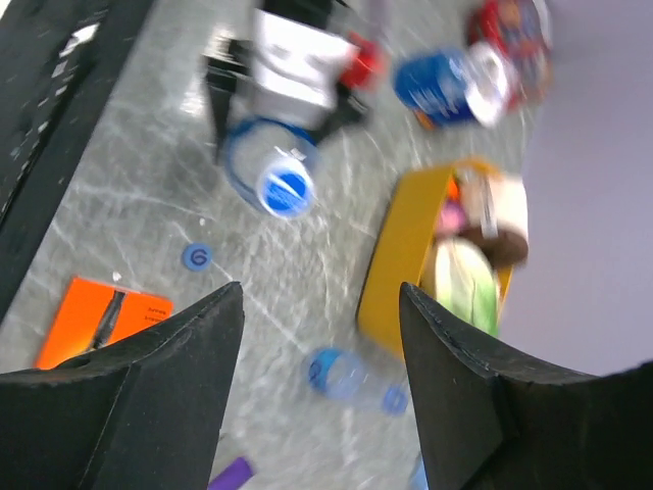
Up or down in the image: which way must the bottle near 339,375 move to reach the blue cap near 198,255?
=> up
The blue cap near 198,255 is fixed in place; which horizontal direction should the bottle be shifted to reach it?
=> left
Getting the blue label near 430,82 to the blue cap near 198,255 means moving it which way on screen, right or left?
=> left
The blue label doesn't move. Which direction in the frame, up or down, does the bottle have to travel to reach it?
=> up
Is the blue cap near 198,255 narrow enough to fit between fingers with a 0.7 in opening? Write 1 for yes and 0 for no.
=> 0
